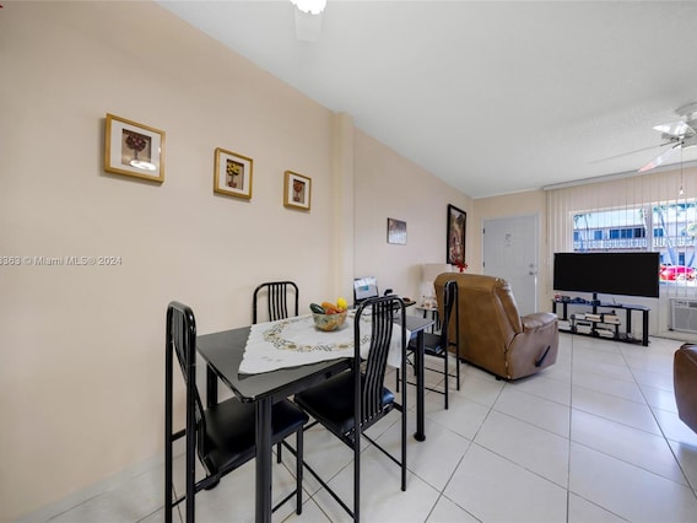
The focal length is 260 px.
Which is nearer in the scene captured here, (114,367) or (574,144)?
(114,367)

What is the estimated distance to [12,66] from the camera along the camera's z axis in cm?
115

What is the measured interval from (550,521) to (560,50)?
8.81 feet

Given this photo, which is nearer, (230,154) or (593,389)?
(230,154)

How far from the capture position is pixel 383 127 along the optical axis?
275cm

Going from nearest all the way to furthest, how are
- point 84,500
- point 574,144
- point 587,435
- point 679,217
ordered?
point 84,500 < point 587,435 < point 574,144 < point 679,217

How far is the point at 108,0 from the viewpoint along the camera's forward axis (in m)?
1.36

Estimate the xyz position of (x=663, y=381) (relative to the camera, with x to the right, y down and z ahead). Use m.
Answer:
(3.06, 1.16, 2.36)

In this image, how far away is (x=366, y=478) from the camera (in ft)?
4.58

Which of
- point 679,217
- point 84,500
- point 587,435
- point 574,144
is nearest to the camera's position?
point 84,500

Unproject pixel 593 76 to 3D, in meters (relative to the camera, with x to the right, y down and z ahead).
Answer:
(1.85, -1.39, 1.85)

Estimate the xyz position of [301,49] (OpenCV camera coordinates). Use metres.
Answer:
(-0.31, -1.44, 1.76)

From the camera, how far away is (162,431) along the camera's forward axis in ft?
5.02

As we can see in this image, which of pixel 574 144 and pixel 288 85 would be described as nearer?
pixel 288 85

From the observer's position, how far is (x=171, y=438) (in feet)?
3.40

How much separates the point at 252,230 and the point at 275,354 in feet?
3.47

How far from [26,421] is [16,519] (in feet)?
1.36

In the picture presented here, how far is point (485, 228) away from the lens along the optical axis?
17.4 ft

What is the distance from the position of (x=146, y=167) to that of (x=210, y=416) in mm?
1336

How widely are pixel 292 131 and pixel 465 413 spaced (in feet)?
8.73

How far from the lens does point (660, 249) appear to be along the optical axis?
3671 mm

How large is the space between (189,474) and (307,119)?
243 cm

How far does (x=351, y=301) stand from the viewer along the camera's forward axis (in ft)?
8.44
